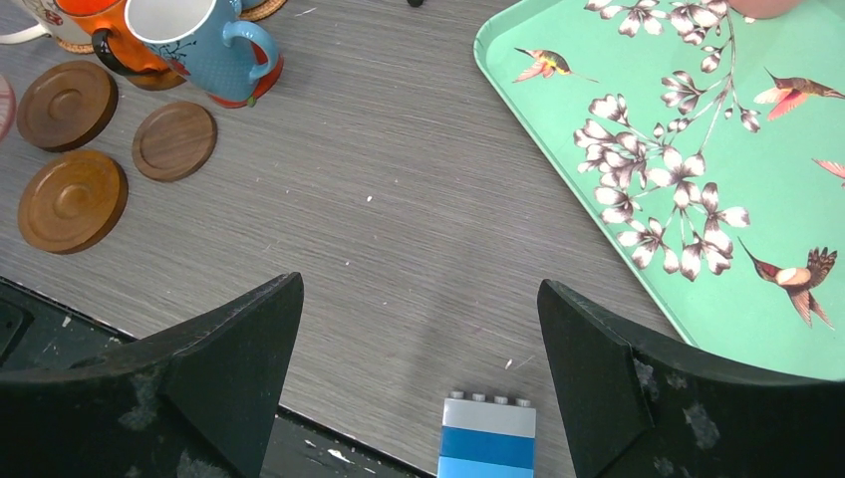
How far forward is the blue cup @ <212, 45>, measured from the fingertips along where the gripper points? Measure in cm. 27.2 cm
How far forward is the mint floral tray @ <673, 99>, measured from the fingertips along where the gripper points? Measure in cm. 25.6 cm
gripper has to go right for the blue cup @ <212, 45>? No
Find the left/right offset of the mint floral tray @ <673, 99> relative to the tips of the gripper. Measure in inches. Right: 8.7 in
